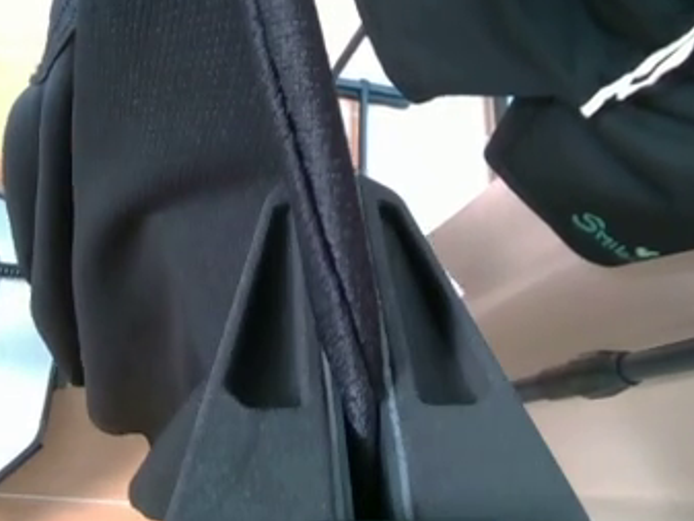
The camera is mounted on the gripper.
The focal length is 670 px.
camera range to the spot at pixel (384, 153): 151.2 cm
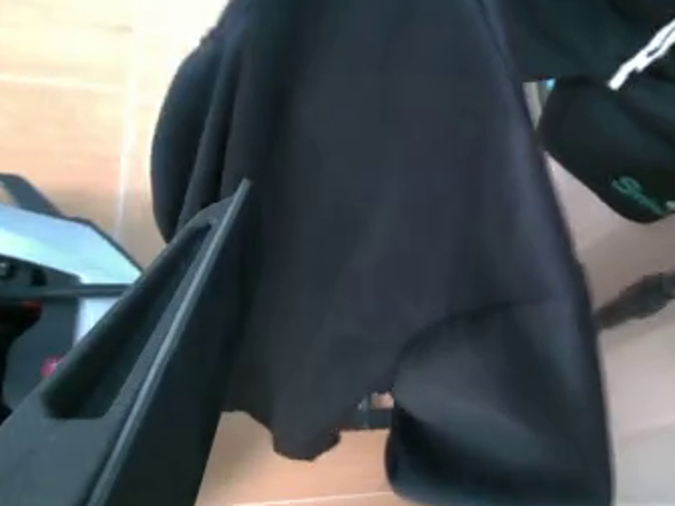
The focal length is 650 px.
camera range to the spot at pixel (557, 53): 69.0 cm
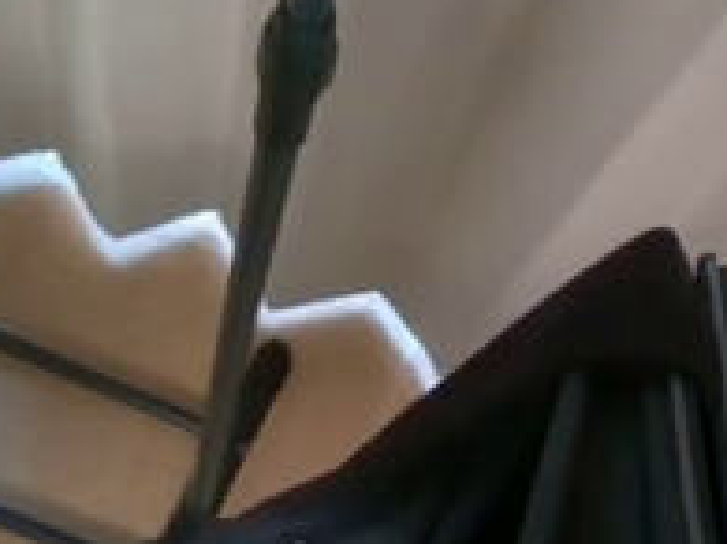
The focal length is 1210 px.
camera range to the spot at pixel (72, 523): 128.9 cm
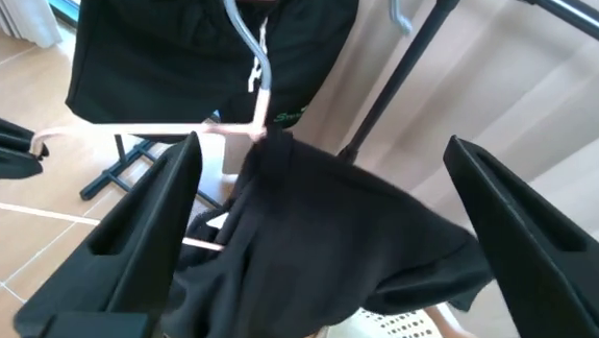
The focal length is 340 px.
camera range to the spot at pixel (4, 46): 174.2 cm
